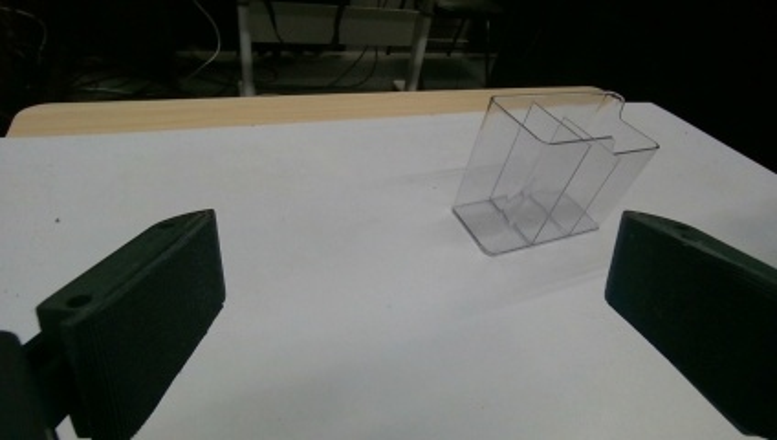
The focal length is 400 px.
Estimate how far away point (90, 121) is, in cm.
38.1
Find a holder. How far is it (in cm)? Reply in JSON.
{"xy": [559, 158], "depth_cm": 25.1}
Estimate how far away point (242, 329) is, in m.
0.228
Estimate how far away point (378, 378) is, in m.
0.219
